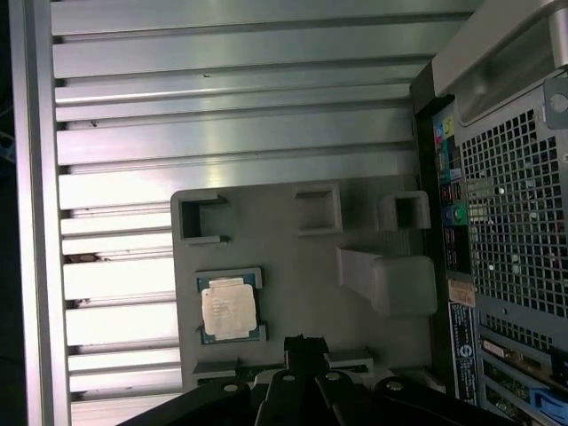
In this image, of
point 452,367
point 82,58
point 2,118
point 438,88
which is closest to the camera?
point 438,88

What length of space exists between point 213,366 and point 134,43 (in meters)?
0.294

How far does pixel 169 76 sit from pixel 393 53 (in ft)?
0.675

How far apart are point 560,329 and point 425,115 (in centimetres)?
19.0

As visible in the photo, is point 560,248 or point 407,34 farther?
point 407,34

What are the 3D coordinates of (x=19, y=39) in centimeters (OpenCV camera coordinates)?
(-23.9, -16.0, 31.3)

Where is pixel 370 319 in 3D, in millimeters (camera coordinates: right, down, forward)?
(75, 89, 304)

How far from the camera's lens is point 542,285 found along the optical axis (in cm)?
19.2

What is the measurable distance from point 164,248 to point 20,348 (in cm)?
112.6

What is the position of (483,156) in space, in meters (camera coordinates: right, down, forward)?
(0.134, -0.041, 0.234)

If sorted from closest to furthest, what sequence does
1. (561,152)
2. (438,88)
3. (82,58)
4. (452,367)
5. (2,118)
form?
(561,152) → (438,88) → (452,367) → (82,58) → (2,118)

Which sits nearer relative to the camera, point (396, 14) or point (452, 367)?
point (452, 367)

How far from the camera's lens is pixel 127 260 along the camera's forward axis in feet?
1.010

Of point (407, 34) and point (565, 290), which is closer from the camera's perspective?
point (565, 290)

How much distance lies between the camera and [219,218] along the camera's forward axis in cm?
30.5

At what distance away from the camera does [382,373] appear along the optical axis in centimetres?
30.2

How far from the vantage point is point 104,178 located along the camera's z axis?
31.1cm

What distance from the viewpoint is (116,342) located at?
1.002 ft

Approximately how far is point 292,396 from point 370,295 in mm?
93

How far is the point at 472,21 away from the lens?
0.209 meters

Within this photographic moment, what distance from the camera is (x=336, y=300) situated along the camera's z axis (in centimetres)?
30.4

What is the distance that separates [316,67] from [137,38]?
16.6 centimetres

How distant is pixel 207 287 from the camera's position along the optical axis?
11.42 inches
